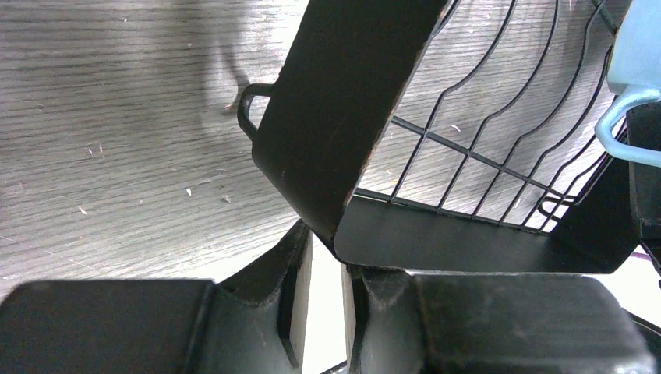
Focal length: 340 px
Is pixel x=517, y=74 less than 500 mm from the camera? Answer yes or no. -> Yes
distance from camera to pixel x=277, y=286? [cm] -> 7.7 cm
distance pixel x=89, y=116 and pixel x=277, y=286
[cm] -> 8.1 cm
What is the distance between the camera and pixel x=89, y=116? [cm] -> 10.3 cm
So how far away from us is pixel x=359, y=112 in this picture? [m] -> 0.070 m
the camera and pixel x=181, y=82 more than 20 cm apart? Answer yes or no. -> No
